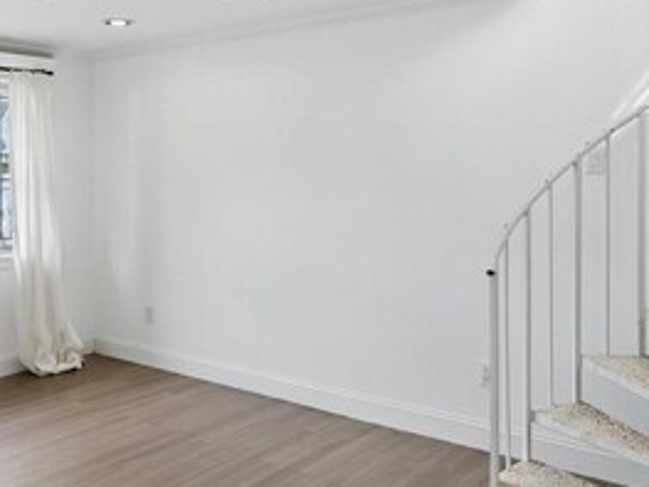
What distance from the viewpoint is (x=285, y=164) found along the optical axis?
14.7ft

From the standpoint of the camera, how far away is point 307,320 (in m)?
4.46

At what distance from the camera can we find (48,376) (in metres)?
4.96

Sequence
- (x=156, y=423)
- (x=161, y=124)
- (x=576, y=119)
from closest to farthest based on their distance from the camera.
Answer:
(x=576, y=119) < (x=156, y=423) < (x=161, y=124)

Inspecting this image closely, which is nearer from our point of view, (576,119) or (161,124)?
(576,119)

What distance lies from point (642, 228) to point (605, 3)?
106cm

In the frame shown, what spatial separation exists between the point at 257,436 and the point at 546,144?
2181mm

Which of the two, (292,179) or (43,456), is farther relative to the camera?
(292,179)

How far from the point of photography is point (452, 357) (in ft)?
12.8

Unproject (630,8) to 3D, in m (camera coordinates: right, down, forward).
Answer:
(1.39, -1.09, 3.27)

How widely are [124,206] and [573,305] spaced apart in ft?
11.0

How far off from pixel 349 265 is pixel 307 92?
3.62ft

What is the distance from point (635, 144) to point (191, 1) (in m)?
2.38

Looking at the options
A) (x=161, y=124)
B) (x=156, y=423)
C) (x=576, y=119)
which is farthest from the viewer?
(x=161, y=124)

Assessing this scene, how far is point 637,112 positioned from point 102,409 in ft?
11.1

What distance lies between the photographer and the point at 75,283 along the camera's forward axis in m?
5.44

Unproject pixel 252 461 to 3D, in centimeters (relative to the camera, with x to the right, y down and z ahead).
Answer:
(-38, 109, 365)

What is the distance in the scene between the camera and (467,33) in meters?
3.73

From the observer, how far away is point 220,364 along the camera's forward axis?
4902 mm

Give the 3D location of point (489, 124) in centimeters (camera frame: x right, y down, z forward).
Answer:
(85, -63, 370)

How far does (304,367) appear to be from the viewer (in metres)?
4.50

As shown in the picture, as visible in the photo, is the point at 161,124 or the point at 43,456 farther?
the point at 161,124

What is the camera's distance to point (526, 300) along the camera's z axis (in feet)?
11.4
